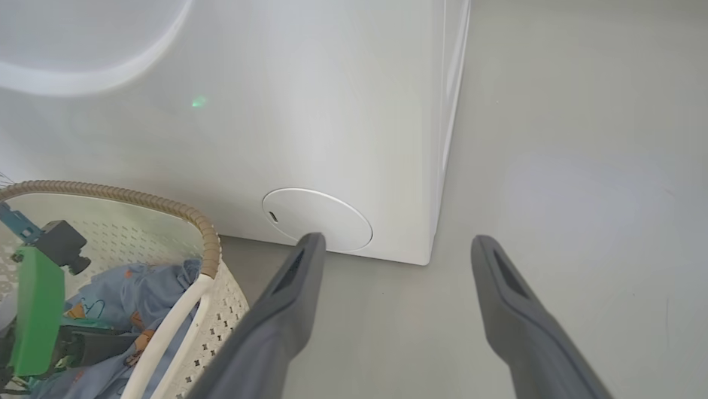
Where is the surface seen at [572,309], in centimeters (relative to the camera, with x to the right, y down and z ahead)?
(20.3, 10.2, 33.7)

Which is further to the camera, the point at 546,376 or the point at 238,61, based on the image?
the point at 238,61

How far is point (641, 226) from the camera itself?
0.374m

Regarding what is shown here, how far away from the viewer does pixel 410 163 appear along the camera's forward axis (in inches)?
9.85

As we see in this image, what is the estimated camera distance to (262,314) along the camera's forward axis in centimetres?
7.8

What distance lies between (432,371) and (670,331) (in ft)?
0.705

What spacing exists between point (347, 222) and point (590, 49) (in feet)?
1.755

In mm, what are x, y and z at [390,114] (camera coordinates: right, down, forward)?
(22, -51, 220)

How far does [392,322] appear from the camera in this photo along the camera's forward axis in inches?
14.09

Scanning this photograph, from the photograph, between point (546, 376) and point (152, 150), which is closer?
point (546, 376)

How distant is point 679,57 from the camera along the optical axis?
0.533 meters

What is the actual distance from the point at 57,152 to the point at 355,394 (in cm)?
35.9

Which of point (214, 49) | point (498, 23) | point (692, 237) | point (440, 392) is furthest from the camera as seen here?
point (498, 23)

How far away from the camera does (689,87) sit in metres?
0.488

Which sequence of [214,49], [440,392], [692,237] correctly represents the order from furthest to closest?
[692,237], [440,392], [214,49]

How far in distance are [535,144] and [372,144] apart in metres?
0.314

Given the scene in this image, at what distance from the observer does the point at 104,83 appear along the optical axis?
0.279 m

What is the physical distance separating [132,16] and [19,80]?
0.144 metres

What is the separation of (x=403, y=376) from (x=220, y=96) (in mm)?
267

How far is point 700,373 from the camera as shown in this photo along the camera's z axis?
0.942ft

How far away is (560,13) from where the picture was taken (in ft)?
2.130

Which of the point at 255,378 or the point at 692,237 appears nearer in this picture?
the point at 255,378

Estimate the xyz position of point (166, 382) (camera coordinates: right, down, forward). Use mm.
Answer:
(-112, 110, 237)
